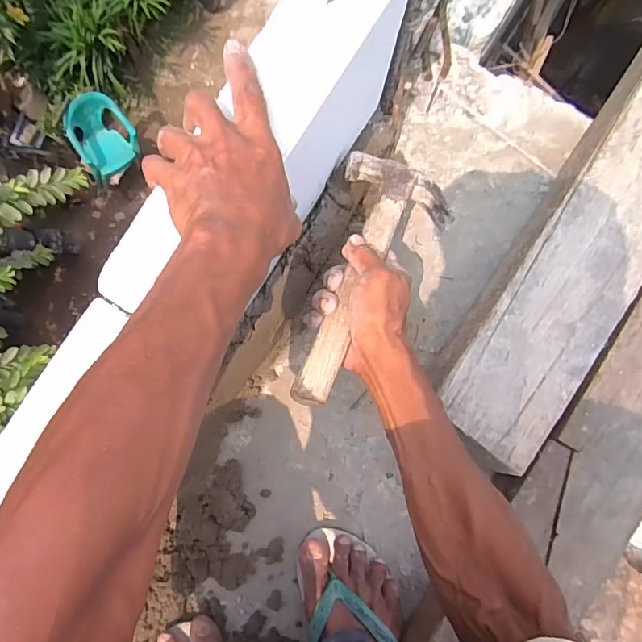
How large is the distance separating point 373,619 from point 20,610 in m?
0.444

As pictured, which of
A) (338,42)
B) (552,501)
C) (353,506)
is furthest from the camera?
(353,506)

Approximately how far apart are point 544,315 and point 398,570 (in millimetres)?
333

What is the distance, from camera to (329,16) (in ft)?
1.352

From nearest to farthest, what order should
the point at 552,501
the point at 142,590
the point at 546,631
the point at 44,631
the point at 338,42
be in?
1. the point at 44,631
2. the point at 142,590
3. the point at 546,631
4. the point at 338,42
5. the point at 552,501

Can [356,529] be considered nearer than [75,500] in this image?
No

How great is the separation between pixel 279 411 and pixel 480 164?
1.373 ft

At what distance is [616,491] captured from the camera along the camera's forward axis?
1.685 feet

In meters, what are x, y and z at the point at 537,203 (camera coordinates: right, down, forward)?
(0.271, -0.145, 0.661)

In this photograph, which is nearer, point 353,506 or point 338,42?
point 338,42

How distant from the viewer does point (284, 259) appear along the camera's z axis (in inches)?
22.27

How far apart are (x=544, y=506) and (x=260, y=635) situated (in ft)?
1.157

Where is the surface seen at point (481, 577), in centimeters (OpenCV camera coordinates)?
(12.0, 19.5, 35.4)

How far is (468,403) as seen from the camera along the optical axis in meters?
0.507

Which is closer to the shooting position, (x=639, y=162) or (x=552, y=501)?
(x=552, y=501)

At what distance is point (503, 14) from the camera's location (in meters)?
0.887

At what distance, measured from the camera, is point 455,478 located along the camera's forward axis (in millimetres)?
386

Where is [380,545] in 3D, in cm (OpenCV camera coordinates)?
(7.1, 27.3, 55.6)

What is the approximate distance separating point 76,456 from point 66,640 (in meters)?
0.069

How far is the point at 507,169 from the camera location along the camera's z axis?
2.231 ft

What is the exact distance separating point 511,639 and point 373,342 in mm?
250

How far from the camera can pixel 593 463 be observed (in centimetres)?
52.2

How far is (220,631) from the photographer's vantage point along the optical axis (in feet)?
1.689
